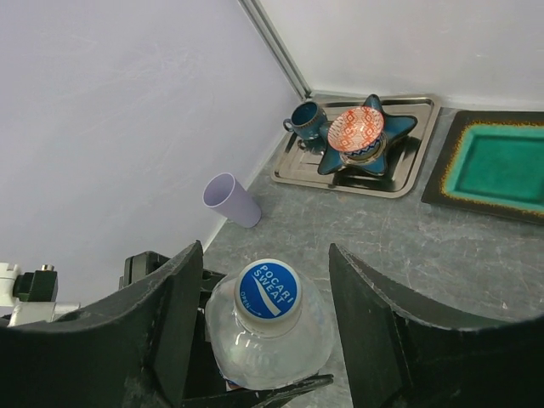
Determine the physical width of the blue cup at (308, 116). Round it.
Answer: 8 cm
How distant is the tray at (488, 172) from the lilac cup at (225, 195)? Round it.
Answer: 51 cm
Figure out whether the round blue-and-white plastic cap at (267, 289) or the lilac cup at (225, 195) is nearer the camera.
Answer: The round blue-and-white plastic cap
I'm curious how wide the round blue-and-white plastic cap at (267, 289) is. Round it.
Answer: 3 cm
How long is the lilac cup at (225, 195) in actual size? Round it.
Answer: 14 cm
I'm wondering whether the lilac cup at (225, 195) is less wide than 4.3 cm.
Answer: No
